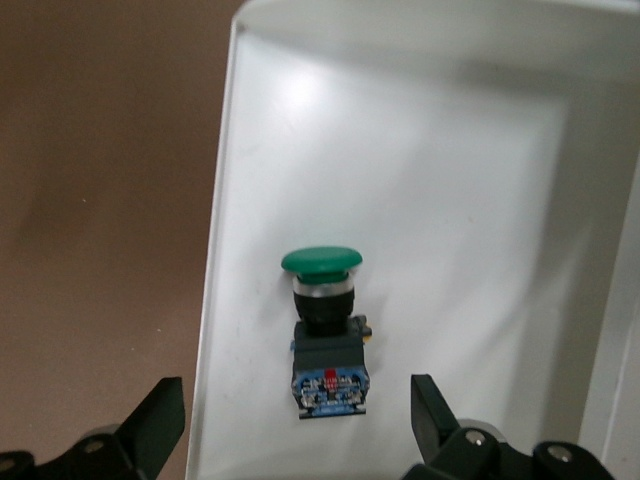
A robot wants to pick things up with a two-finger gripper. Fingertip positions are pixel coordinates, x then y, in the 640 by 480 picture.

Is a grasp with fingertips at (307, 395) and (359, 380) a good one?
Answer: No

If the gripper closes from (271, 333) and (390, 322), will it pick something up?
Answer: Yes

